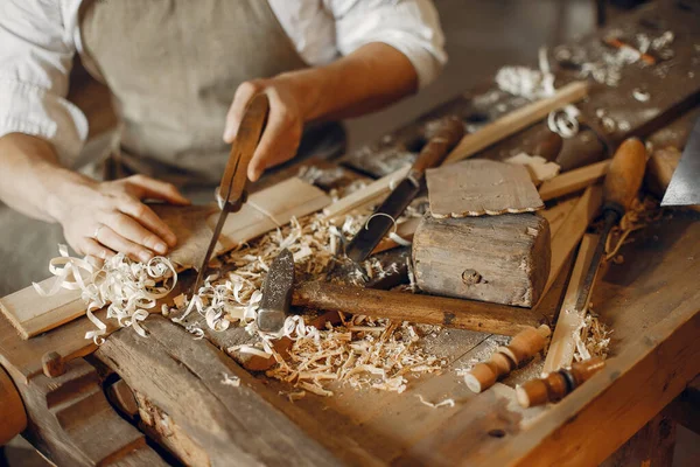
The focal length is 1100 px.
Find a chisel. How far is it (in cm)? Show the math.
Position in the image: (615, 202)
Opposite edges: (579, 309), (637, 139)
Apparent size = √((637 - 579)² + (309 - 139)²) = 180 px
True size ≈ 21.2 cm
Depth = focal length · true size / apparent size = 1100 · 21.2 / 180 = 129.6 cm
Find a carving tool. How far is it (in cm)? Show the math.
Position in the image: (237, 172)
Opposite edges: (195, 291), (263, 95)
Apparent size = √((263 - 195)² + (291 - 95)²) = 207 px
True size ≈ 24.1 cm
Depth = focal length · true size / apparent size = 1100 · 24.1 / 207 = 128.1 cm
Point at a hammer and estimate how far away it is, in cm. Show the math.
Position in the image: (383, 305)
Opposite edges: (264, 291), (541, 321)
Apparent size = √((541 - 264)² + (321 - 291)²) = 279 px
True size ≈ 28.5 cm
Depth = focal length · true size / apparent size = 1100 · 28.5 / 279 = 112.4 cm
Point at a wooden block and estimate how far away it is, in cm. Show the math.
Position in the image: (483, 257)
Opposite edges: (413, 255), (548, 260)
Apparent size = √((548 - 413)² + (260 - 255)²) = 135 px
True size ≈ 13.9 cm
Depth = focal length · true size / apparent size = 1100 · 13.9 / 135 = 113.3 cm
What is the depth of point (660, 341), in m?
1.069
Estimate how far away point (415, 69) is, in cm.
156.7
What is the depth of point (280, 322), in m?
1.109
